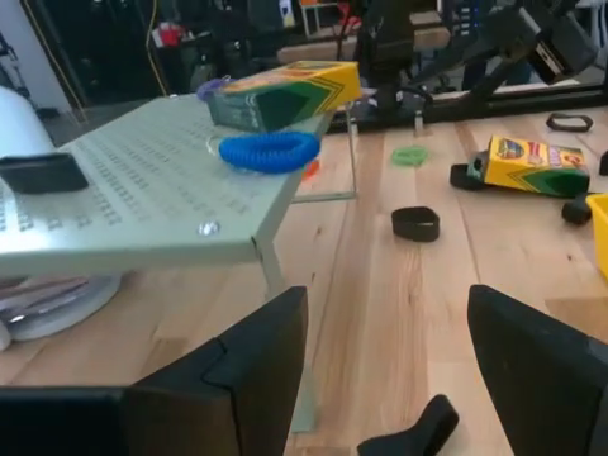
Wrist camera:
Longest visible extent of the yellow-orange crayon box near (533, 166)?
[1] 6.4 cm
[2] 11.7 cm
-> 2
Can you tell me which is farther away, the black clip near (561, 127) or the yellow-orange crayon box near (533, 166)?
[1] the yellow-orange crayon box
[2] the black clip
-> 2
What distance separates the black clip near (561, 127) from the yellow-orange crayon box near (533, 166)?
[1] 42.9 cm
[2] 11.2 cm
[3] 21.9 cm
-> 3
